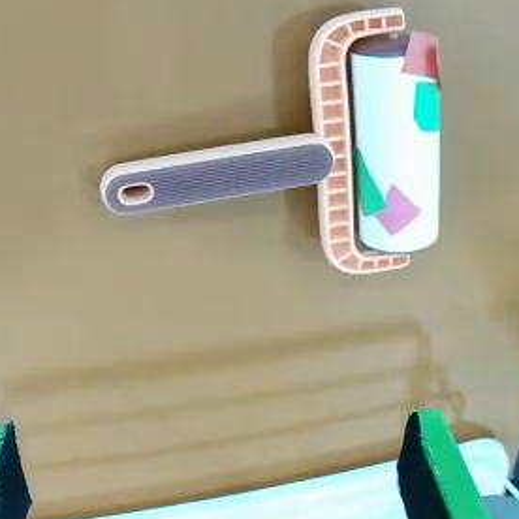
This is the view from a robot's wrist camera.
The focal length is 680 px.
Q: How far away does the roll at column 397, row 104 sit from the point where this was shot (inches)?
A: The depth is 12.2 in.
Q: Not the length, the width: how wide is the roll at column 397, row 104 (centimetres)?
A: Approximately 4.3 cm.
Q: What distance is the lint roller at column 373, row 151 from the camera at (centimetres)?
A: Maybe 32.5 cm.
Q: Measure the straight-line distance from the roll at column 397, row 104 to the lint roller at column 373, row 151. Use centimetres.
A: About 2.7 cm apart.
